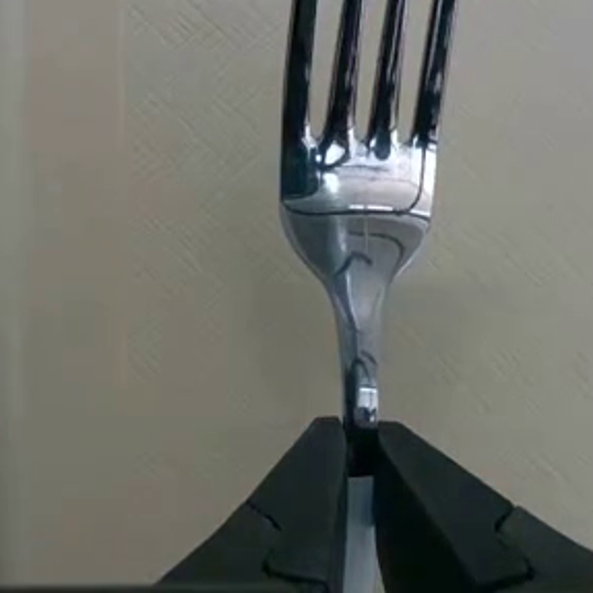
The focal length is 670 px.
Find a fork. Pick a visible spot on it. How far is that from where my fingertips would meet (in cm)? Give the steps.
Where the fingertips would meet: at (361, 449), depth ~ 11.0 cm
Fork: at (356, 178), depth ~ 10.5 cm
Ahead = object depth - fingertip depth = 10.5 - 11.0 = -0.5 cm
Right of the fingertips ~ -0.1 cm
Down from the fingertips ~ -4.3 cm
Total distance = sqrt(ahead**2 + right**2 + down**2) = sqrt((-0.5)**2 + (-0.1)**2 + (-4.3)**2) = 4.3 cm
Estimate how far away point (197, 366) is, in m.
0.142
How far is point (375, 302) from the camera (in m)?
0.107
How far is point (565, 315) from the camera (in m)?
0.150
